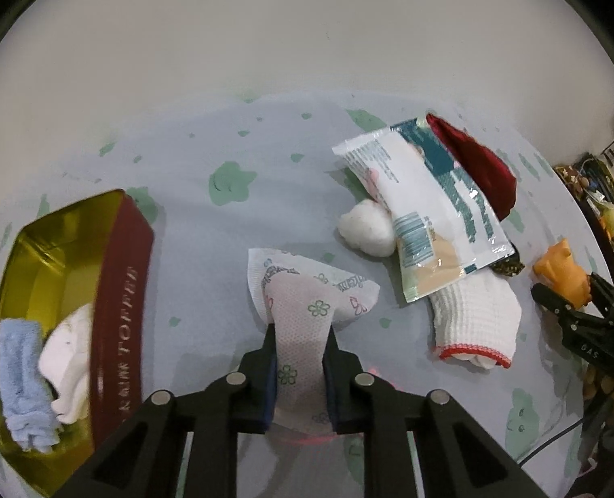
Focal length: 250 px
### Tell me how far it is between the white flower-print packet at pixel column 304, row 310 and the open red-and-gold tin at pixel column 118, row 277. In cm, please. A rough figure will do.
12

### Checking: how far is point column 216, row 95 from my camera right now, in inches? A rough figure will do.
11

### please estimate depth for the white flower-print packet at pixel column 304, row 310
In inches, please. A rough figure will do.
4

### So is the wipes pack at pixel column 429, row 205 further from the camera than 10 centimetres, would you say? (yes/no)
yes

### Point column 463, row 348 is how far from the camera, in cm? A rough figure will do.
12

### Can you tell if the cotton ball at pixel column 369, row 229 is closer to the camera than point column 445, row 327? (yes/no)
no

